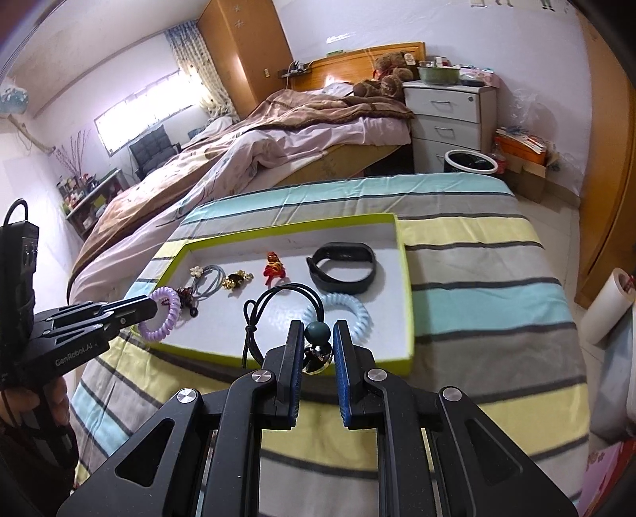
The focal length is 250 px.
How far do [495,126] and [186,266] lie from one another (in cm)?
150.9

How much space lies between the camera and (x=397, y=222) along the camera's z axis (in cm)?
21.9

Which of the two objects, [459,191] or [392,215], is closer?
[392,215]

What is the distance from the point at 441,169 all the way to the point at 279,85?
183.4 centimetres

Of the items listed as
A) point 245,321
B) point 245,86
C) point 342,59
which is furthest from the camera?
point 245,86

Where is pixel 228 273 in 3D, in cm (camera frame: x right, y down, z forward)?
(-10.6, 0.8, 28.2)

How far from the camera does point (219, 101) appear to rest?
7.076ft

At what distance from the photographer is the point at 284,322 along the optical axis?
0.212 meters

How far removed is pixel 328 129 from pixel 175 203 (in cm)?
66.3

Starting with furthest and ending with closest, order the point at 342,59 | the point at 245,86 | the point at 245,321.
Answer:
the point at 245,86 → the point at 342,59 → the point at 245,321

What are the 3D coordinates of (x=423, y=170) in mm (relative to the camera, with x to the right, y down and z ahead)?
(586, -528, 1168)

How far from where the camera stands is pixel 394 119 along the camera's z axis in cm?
98.3

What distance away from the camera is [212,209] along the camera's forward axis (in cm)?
43.5

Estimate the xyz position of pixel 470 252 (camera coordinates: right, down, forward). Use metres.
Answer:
(0.154, -0.014, 0.209)

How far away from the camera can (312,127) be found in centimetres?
90.6

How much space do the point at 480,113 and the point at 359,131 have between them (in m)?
0.574

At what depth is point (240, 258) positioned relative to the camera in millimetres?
296

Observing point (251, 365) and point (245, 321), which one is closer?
point (251, 365)

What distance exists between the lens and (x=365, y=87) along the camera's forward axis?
1057 mm

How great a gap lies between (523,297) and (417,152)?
1.213 m

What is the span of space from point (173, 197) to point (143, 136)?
2.095 metres

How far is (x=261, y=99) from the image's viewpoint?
191.5cm

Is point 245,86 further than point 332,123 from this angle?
Yes
